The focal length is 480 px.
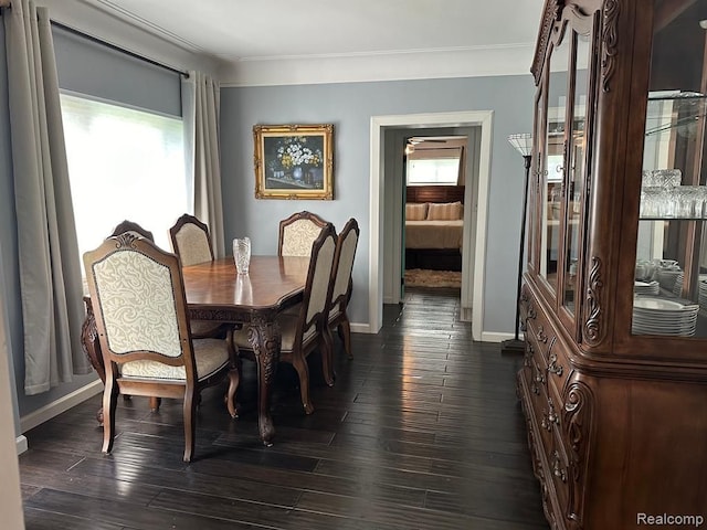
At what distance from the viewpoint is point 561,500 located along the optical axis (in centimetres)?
154

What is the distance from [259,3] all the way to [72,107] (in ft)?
4.45

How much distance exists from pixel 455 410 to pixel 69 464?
2.08 metres

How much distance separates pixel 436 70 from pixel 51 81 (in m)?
2.85

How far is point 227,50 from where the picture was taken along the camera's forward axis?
404 centimetres

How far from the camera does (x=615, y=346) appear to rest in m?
1.30

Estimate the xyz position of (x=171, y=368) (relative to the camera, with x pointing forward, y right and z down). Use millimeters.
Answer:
(2291, -875, 497)

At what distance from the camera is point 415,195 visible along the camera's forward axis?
946cm

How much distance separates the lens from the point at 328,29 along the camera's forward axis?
11.4 ft

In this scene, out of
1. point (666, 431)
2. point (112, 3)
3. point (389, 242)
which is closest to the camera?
point (666, 431)

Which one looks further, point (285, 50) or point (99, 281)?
point (285, 50)

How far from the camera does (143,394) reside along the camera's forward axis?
7.68 feet

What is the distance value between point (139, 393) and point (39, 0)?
2.29m

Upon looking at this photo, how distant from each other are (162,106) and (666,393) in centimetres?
387

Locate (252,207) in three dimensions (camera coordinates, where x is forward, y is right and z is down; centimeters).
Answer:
(464, -99, -57)

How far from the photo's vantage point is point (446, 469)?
226 centimetres

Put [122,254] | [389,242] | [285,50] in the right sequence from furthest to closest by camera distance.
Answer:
[389,242]
[285,50]
[122,254]

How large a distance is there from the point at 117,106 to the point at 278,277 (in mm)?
1712

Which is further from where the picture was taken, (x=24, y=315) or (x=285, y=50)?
(x=285, y=50)

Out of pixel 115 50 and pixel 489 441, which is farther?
pixel 115 50

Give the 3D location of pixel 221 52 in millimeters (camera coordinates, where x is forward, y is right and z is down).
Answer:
(4098, -1137, -1832)

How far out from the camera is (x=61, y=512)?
6.40 feet

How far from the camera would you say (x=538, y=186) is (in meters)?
2.61
